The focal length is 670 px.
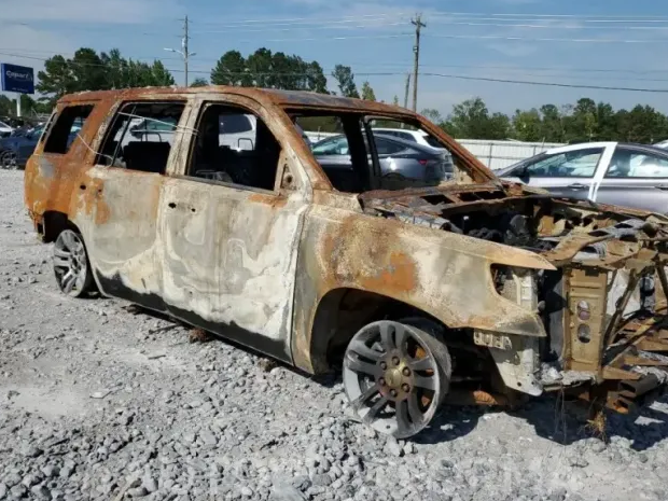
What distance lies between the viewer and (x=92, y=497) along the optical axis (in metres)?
3.03

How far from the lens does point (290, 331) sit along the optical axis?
3.95 meters

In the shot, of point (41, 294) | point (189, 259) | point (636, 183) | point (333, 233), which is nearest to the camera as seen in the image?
point (333, 233)

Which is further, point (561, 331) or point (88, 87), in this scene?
point (88, 87)

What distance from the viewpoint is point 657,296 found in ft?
13.3

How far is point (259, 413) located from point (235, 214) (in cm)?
121

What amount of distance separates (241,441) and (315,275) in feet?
3.21

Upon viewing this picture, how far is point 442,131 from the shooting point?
5.32 metres

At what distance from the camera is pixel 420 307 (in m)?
3.31

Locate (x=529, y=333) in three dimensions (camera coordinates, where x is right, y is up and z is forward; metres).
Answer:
(0.89, -0.38, 3.02)

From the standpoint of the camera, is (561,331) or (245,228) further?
(245,228)

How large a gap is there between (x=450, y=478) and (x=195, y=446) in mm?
1325

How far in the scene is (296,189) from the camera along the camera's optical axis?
3940 millimetres

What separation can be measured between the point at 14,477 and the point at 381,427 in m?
1.82

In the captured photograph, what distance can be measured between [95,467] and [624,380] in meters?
2.60

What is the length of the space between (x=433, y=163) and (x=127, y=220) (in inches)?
106

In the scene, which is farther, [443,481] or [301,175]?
[301,175]

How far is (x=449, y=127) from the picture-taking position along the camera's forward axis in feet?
214

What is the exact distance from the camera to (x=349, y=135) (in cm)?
532

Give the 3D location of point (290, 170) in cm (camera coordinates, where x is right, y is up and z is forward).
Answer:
(-26, 48, 401)

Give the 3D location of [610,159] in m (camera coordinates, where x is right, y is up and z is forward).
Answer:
(3.59, 1.18, 8.60)

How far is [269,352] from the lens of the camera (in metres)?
4.13

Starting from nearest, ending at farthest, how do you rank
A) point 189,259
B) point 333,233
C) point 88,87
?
point 333,233 → point 189,259 → point 88,87
